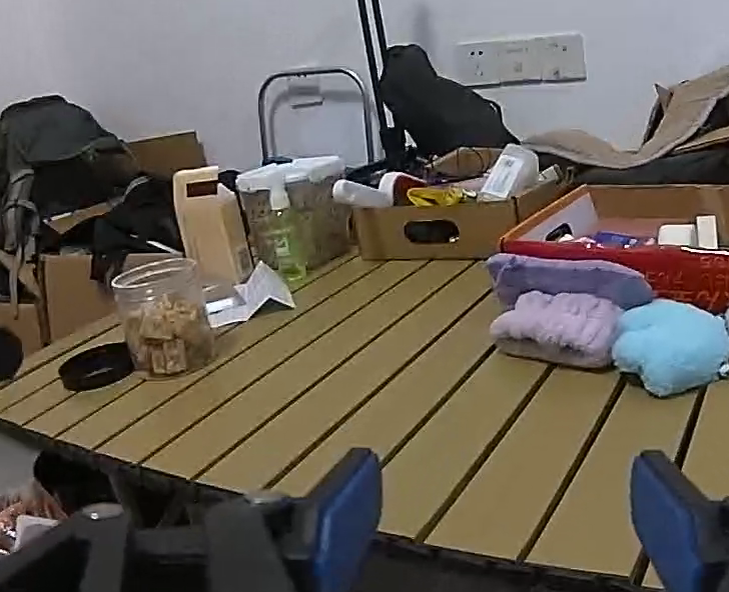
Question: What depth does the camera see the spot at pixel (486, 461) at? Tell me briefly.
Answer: The camera sees the spot at pixel (486, 461) at a depth of 0.445 m.

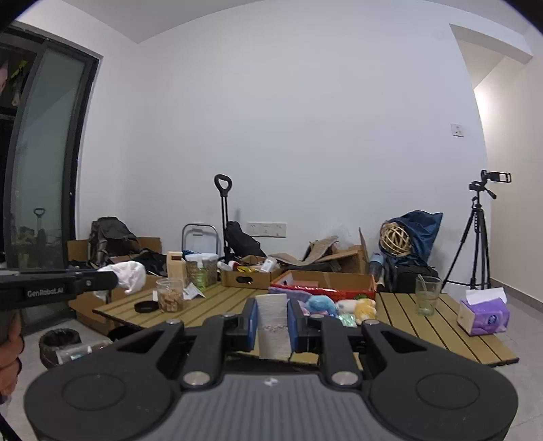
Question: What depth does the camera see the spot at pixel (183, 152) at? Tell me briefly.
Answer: The camera sees the spot at pixel (183, 152) at a depth of 1.706 m.

